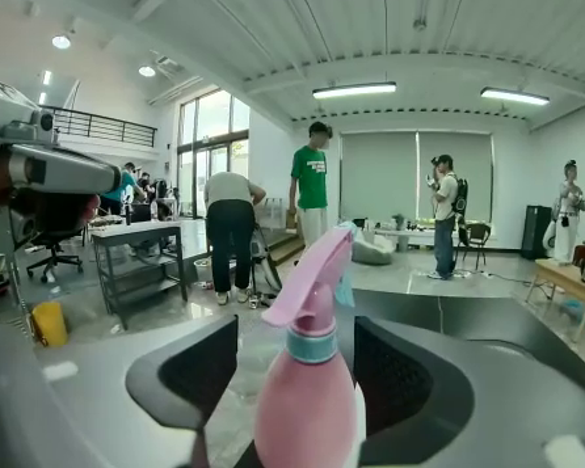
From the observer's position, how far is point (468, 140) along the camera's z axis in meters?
3.205

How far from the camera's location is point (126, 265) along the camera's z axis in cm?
158.4

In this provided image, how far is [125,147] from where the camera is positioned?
5856 mm

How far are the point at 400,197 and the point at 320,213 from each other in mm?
2895

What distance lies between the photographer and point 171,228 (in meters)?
1.642

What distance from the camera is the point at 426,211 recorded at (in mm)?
3855

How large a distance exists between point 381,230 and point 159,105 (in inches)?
377.69

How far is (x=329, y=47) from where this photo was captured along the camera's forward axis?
1876 mm

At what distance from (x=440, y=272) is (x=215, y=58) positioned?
13.784 ft

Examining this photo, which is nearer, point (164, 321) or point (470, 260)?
point (164, 321)

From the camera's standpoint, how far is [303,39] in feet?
5.772

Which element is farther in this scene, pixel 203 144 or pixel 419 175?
pixel 203 144

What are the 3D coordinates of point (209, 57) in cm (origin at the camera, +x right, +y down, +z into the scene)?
(-109.8, -230.3, 193.4)

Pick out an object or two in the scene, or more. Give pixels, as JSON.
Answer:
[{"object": "pink spray bottle", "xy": [307, 397]}]

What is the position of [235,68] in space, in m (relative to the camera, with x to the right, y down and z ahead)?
(-0.859, -2.459, 2.364)

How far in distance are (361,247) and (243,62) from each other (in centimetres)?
332.1

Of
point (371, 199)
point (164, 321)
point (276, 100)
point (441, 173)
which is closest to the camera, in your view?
point (164, 321)

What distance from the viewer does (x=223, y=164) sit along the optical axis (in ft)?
19.643
